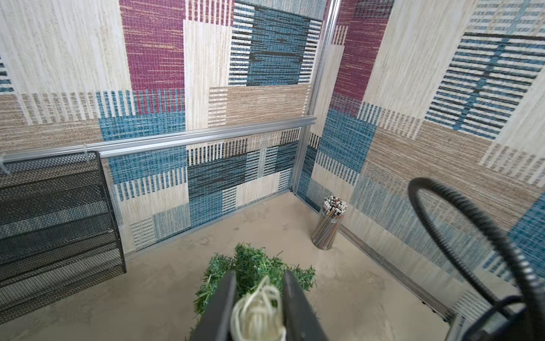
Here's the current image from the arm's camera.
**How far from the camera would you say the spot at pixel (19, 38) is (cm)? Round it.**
around 34 centimeters

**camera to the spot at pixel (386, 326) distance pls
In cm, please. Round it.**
around 65 centimeters

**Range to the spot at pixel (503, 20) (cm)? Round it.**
around 50 centimeters

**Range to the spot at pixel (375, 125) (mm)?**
around 781 millimeters

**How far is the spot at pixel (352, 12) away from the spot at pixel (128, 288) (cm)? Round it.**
around 110 centimeters

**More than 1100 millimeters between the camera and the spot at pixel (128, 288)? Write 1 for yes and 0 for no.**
0

